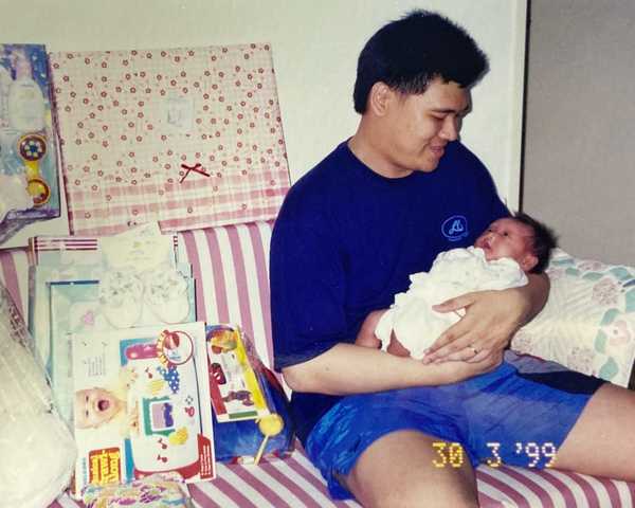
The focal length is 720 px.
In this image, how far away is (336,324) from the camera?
135cm

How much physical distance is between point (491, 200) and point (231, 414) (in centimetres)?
74

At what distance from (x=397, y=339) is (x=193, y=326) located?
0.44 metres

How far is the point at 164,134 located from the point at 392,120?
1.98 feet

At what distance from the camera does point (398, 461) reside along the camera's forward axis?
1.17 m

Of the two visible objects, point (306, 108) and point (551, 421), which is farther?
point (306, 108)

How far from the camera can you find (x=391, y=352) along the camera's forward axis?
4.47ft

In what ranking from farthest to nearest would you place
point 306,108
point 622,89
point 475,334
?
point 622,89 → point 306,108 → point 475,334

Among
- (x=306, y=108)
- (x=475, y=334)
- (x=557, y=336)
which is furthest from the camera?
(x=306, y=108)

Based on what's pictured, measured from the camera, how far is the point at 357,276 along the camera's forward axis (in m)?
1.43

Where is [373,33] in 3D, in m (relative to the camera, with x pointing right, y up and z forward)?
(0.15, 0.59, 1.94)

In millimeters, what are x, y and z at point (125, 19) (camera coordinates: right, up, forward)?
(-448, 547, 1676)

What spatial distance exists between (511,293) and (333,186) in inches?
16.0

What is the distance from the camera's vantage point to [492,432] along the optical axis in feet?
4.36

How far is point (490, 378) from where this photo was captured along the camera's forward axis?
1.38 metres

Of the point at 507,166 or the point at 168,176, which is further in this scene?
the point at 507,166

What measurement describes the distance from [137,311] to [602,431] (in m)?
0.94

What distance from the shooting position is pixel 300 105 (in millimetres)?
1895

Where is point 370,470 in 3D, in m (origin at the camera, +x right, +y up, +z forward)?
(0.09, -0.36, 1.19)

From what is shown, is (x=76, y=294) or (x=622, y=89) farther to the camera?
(x=622, y=89)

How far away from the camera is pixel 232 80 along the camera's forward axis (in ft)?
5.84

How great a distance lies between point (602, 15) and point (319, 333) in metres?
1.66

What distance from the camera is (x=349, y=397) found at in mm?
1350
